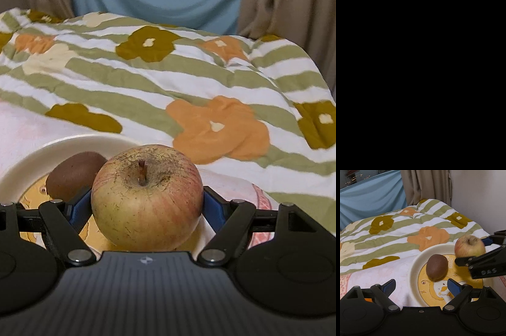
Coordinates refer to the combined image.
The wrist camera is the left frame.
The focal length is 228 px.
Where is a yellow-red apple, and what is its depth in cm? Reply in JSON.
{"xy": [147, 198], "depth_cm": 10.6}
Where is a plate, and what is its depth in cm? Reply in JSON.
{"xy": [20, 168], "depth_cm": 21.3}
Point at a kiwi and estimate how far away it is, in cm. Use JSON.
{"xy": [75, 174], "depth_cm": 19.5}
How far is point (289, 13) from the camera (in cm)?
76.5
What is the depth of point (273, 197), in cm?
40.9
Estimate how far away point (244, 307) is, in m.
0.036
